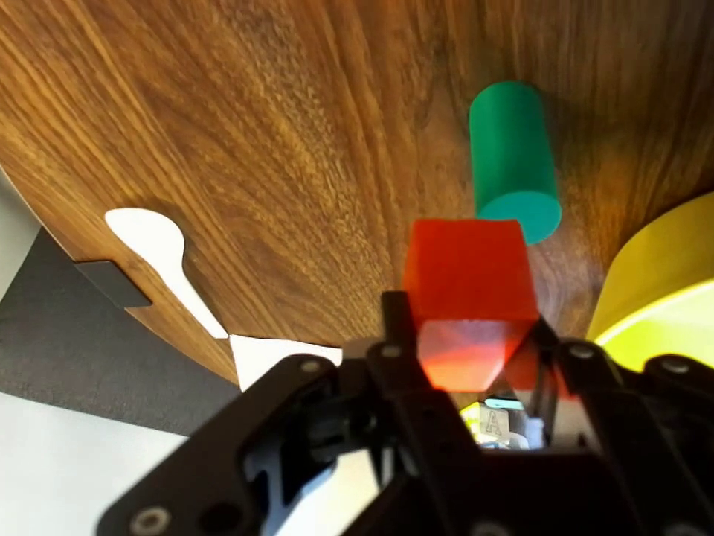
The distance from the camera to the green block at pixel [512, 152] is 19 cm.
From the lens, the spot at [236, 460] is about 9 cm away.
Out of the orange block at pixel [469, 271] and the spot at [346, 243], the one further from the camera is the spot at [346, 243].
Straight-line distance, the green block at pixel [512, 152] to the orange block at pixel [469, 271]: 7 cm.
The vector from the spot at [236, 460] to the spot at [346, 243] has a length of 22 cm.
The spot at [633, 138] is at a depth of 23 cm.
